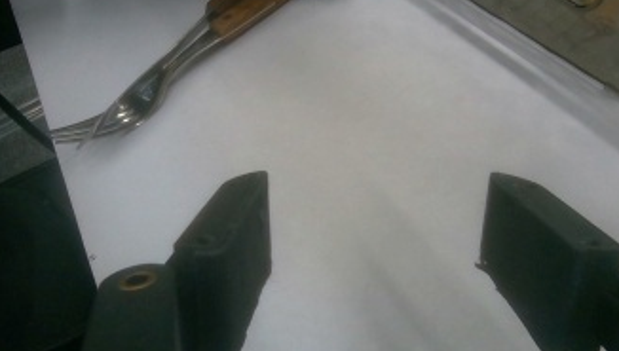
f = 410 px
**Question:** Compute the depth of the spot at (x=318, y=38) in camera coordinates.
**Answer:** Maybe 9.5 in.

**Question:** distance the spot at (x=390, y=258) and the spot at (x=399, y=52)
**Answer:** About 4.7 in apart.

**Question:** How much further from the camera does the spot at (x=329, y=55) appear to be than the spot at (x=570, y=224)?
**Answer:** Depth difference is 6.3 in.

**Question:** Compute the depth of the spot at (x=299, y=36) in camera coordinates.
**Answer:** I'd say 9.6 in.

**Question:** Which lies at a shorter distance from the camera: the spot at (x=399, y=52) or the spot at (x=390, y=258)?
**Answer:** The spot at (x=390, y=258) sits closer.

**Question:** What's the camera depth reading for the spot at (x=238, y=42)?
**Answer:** Looks like 9.9 in.

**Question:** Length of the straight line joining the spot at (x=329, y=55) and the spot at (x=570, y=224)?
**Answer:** They're about 7.1 in apart.

